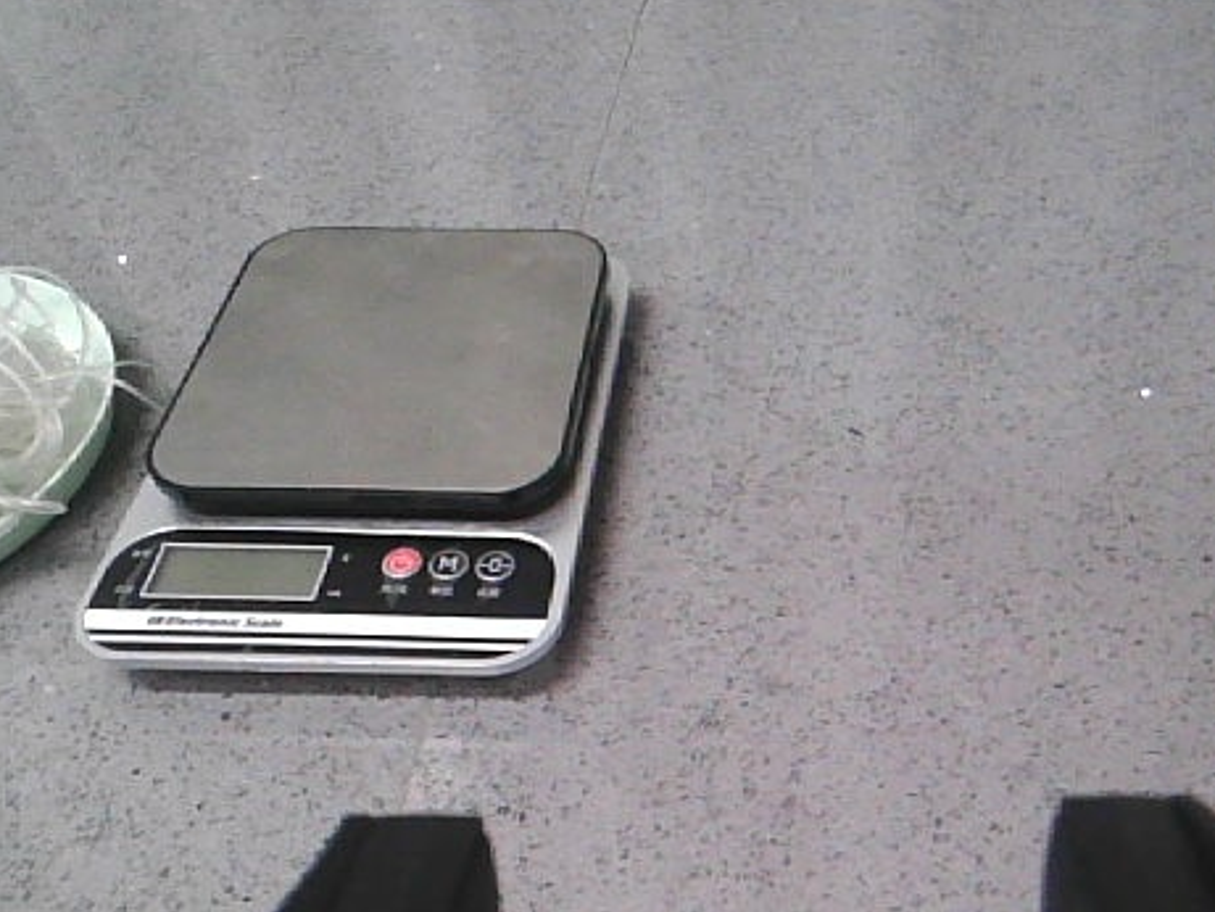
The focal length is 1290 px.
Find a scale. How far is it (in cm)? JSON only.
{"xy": [365, 496], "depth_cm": 40.7}
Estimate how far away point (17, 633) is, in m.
0.42
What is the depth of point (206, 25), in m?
0.71
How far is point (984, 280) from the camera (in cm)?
52.7
